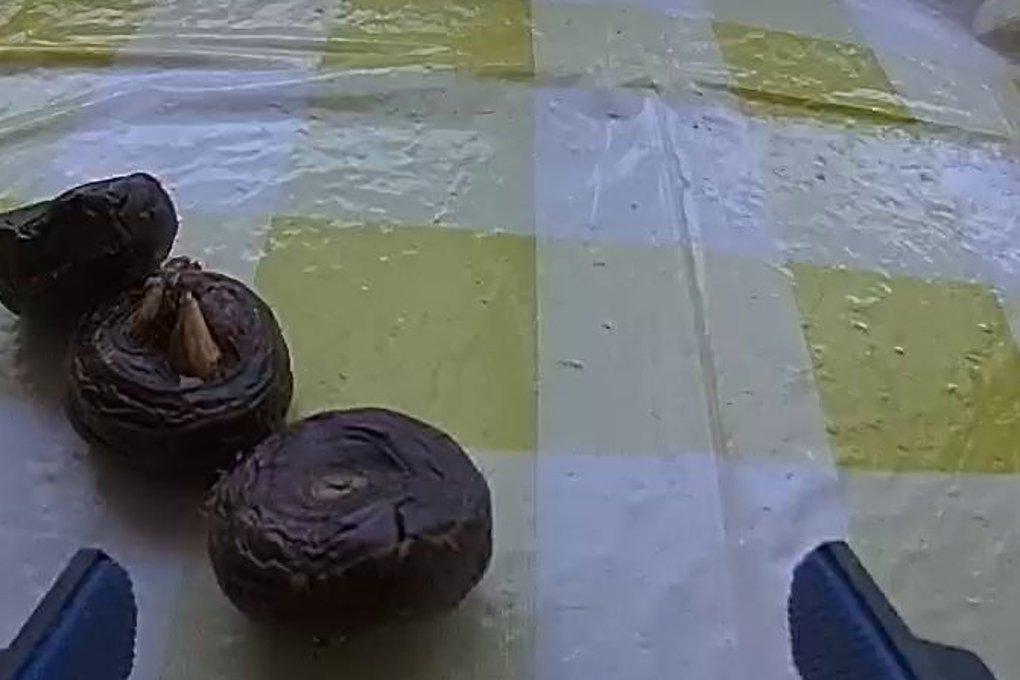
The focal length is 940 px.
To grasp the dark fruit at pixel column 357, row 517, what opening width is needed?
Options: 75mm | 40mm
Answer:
40mm
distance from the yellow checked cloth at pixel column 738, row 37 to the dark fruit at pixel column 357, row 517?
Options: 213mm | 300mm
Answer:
213mm
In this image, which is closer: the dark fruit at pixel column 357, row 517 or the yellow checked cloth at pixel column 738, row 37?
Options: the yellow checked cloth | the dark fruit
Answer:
the dark fruit
